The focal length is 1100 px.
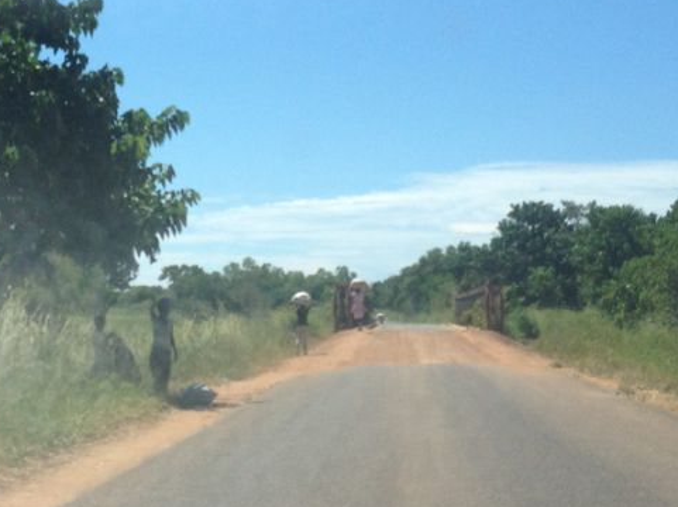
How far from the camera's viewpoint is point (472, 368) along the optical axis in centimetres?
2580

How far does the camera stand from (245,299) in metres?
49.0

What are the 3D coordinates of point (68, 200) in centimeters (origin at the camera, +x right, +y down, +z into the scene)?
(-449, -88, 1836)

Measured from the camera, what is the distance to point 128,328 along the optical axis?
2605 cm

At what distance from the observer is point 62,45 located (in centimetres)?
1804

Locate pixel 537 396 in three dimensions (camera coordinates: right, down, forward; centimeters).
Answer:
(334, 240, 1848)

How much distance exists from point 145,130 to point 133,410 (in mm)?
5477

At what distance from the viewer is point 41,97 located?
17.4 metres

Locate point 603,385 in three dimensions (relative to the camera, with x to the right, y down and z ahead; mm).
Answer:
(5429, 2700, 22557)

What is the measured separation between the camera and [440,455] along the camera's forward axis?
1153cm

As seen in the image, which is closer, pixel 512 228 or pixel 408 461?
pixel 408 461

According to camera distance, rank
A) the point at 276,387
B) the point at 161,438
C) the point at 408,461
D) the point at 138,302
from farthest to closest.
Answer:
the point at 138,302
the point at 276,387
the point at 161,438
the point at 408,461

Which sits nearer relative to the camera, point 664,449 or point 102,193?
point 664,449

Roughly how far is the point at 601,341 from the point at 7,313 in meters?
19.2

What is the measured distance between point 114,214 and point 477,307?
32572 mm

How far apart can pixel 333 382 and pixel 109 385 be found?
597 cm

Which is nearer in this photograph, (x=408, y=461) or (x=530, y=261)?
(x=408, y=461)

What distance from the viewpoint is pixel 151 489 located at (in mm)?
9933

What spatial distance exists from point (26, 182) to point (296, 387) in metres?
6.39

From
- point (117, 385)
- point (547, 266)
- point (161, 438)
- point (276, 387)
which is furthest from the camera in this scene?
point (547, 266)

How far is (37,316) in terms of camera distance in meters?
19.5

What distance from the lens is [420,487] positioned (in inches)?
383

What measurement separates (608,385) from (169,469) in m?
13.7
